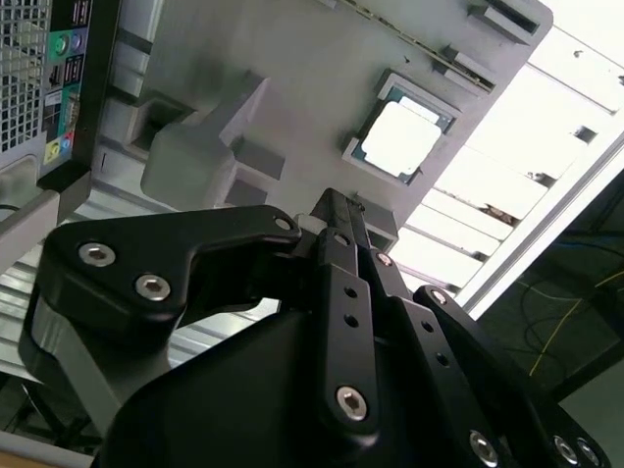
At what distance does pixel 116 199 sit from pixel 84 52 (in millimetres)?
117

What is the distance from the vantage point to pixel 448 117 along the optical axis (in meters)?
0.26

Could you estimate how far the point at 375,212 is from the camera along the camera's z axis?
29.0 centimetres

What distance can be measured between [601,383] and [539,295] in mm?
547

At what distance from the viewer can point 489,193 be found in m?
0.30

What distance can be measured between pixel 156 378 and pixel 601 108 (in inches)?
12.71

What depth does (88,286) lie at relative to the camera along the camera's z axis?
0.218ft

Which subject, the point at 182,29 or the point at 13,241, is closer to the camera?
the point at 13,241

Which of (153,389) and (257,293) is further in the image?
(257,293)

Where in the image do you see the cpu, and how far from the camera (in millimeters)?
(402,136), 258 millimeters

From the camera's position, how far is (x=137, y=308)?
6.7 cm

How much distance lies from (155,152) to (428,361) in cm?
11.5

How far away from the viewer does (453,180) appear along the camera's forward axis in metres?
0.30

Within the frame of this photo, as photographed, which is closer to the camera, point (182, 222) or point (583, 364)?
point (182, 222)

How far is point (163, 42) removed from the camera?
0.25 metres

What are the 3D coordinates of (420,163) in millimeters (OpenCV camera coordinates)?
(75, -49, 270)

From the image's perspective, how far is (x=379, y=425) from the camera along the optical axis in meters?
0.06

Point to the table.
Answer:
(547, 128)

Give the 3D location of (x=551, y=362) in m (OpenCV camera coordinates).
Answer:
(0.956, 0.513, 1.539)
